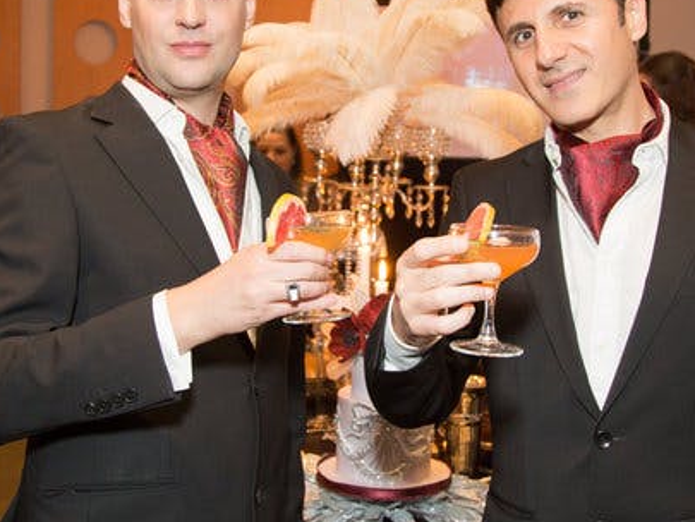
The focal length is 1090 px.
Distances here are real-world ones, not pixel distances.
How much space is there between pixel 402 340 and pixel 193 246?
342mm

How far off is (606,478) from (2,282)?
2.94ft

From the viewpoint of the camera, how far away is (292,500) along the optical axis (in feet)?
5.94

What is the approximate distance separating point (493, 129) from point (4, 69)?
8.56 meters

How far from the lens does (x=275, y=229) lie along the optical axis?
1.54m

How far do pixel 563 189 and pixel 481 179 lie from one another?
0.16 meters

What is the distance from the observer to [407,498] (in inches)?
88.1

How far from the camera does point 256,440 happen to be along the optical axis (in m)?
1.65

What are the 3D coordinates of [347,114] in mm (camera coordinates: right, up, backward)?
(0, 346, -2562)

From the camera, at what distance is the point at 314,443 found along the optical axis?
113 inches

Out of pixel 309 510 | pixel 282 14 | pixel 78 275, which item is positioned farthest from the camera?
pixel 282 14

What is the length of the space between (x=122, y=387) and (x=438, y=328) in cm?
44

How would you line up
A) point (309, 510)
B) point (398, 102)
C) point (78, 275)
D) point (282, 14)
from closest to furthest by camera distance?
point (78, 275) → point (309, 510) → point (398, 102) → point (282, 14)

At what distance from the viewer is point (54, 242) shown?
1.53 meters

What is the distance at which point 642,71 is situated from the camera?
4.29m

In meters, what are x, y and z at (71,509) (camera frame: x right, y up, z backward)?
(-0.39, -0.35, -1.57)

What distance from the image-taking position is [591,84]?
1.68 m

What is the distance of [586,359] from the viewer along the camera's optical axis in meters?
1.65

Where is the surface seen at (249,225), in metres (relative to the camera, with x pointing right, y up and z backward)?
(-0.16, 0.06, -1.80)

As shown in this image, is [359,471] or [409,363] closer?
[409,363]

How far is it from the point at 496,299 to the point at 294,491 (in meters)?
0.47

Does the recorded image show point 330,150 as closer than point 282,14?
Yes

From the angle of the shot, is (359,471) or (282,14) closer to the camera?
(359,471)
